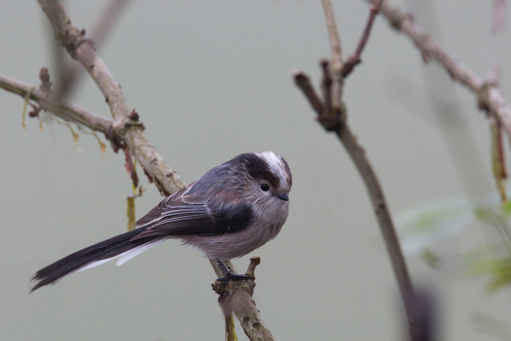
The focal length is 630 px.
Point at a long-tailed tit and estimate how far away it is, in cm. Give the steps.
Location: (201, 217)
Edge pixels: (33, 278), (291, 182)
Apparent span = √((291 − 33)² + (278 − 182)²) = 275 px
Real span ≈ 12.7 cm
Distance from the camera = focal length × real span ÷ apparent span = 630 × 12.7 ÷ 275 = 29.1 cm
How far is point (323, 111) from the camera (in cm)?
23.2
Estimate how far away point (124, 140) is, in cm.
29.7
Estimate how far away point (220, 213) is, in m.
0.293
